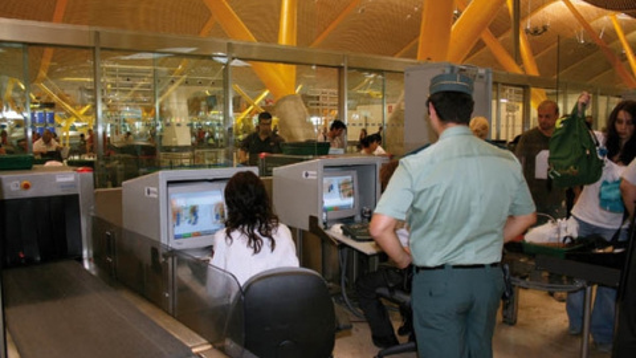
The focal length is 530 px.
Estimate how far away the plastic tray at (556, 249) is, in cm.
324.2
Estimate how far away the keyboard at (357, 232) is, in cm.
380.3
